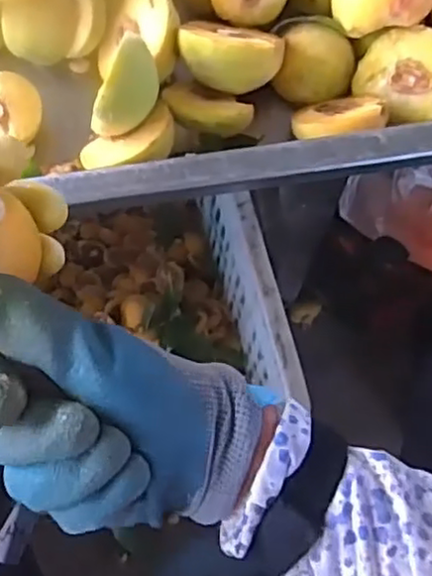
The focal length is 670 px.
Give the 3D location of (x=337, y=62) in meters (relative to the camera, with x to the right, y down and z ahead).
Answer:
(0.079, -0.147, 0.438)

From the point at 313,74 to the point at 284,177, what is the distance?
89 millimetres

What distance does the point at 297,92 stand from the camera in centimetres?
43.5

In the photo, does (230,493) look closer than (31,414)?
No

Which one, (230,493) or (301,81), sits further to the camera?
(301,81)

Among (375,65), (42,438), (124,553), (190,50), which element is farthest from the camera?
(124,553)

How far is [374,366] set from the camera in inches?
31.25

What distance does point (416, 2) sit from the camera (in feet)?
1.35

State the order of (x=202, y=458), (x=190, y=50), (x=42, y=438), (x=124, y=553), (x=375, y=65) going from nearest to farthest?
(x=42, y=438) < (x=202, y=458) < (x=190, y=50) < (x=375, y=65) < (x=124, y=553)

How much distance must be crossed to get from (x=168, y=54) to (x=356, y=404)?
0.51 m

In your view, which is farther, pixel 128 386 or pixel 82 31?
pixel 82 31

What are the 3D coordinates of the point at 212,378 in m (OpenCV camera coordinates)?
(-0.002, 0.040, 0.305)

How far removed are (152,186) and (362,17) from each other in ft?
0.57

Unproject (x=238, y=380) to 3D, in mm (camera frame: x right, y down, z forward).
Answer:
(9, 41, 312)

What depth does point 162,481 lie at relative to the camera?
0.29m

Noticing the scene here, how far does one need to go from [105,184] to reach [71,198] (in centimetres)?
2.1

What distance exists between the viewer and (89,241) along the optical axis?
2.524 ft

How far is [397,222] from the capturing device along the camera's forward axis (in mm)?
690

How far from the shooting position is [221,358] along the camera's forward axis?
0.66 m

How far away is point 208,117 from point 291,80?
0.214 ft

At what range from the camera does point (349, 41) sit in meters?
0.44

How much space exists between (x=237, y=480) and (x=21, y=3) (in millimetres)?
329

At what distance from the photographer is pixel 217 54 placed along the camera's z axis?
391 mm
